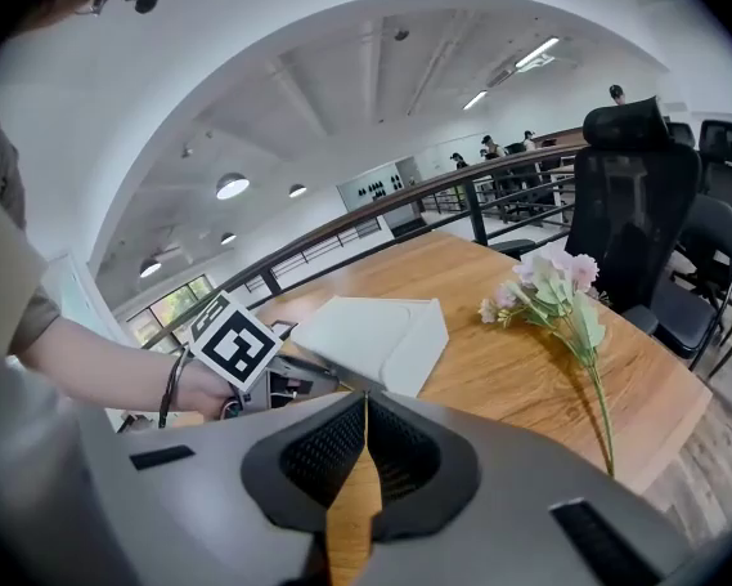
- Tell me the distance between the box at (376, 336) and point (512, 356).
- 18.5 centimeters
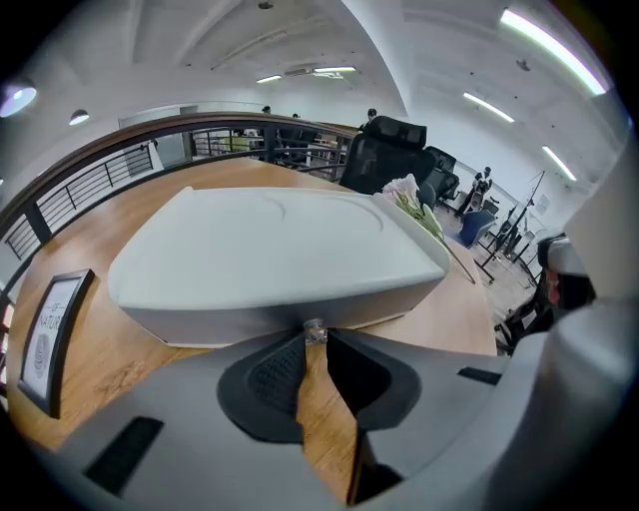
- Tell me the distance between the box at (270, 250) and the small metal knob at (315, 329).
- 6.9 centimeters
